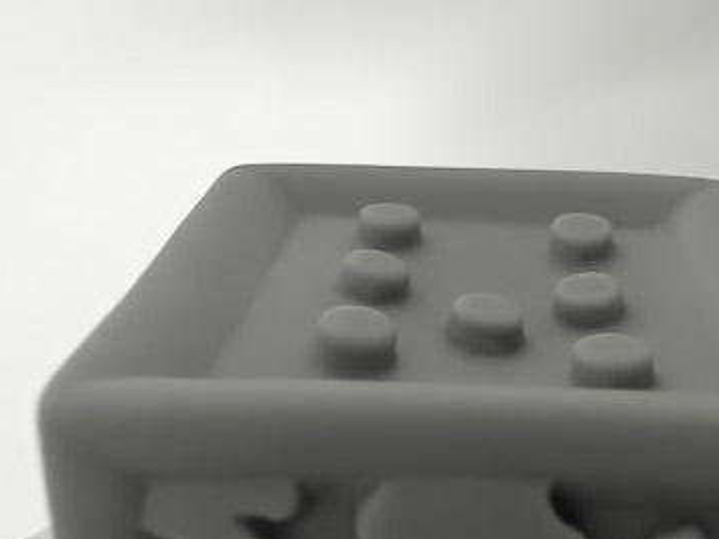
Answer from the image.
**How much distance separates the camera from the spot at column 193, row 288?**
From the viewpoint of this photo, the spot at column 193, row 288 is 8.6 cm away.

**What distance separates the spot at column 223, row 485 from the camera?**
The distance between the lens and the spot at column 223, row 485 is 7.3 cm.

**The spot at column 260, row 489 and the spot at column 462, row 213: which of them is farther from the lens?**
When the spot at column 260, row 489 and the spot at column 462, row 213 are compared by camera distance, the farther is the spot at column 462, row 213.

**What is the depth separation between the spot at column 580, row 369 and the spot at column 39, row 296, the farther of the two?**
Behind the spot at column 580, row 369, at a greater camera distance, sits the spot at column 39, row 296, by 20.3 cm.

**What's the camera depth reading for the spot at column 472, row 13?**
Along the camera's viewing axis, the spot at column 472, row 13 is 23.7 cm out.

